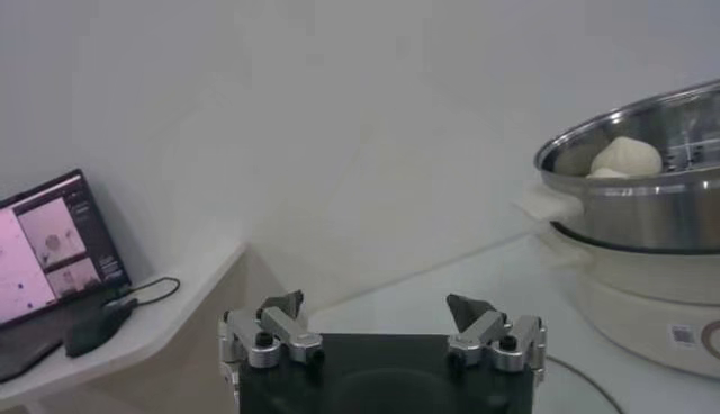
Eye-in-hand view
How far from the point at (338, 145) is the point at (56, 236)?
[A] 58.9 centimetres
[B] 30.5 centimetres
[A] 58.9 centimetres
Give me the depth of the point at (23, 311).
[A] 148.5 centimetres
[B] 39.2 centimetres
[C] 20.1 centimetres
[D] 76.3 centimetres
[D] 76.3 centimetres
What depth does the camera see the point at (560, 111) at?
[A] 66.8 centimetres
[B] 31.2 centimetres
[A] 66.8 centimetres
How far off is the point at (56, 236) from whoever took this picture?
[A] 72.8 centimetres
[B] 26.6 centimetres
[C] 44.0 centimetres
[D] 16.1 centimetres
[A] 72.8 centimetres
